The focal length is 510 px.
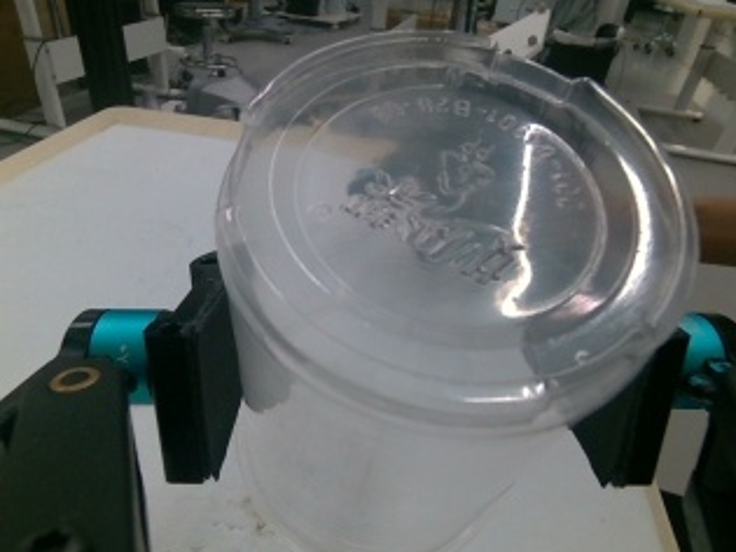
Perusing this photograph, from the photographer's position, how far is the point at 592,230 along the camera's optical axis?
0.253 feet

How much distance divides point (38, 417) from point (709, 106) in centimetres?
334.4

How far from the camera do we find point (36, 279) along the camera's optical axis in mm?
337

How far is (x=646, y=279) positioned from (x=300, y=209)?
1.99 inches

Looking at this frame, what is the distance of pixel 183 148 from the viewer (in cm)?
54.5

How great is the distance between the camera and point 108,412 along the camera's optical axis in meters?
0.06

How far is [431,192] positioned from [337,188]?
0.01m

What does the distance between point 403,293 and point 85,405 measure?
1.71 inches

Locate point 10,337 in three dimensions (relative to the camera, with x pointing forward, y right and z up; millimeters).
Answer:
(290, -212, -37)

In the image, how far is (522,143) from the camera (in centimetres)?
8.5

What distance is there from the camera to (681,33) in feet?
9.07

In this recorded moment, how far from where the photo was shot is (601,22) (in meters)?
2.48

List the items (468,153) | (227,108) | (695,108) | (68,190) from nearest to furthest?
(468,153) < (68,190) < (227,108) < (695,108)

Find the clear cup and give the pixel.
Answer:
(435, 302)

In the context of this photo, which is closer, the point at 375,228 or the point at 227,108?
the point at 375,228

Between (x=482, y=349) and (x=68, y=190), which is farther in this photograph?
(x=68, y=190)

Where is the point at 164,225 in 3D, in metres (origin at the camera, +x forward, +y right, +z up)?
(0.411, -0.168, 0.041)

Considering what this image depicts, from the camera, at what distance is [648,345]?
7.0cm
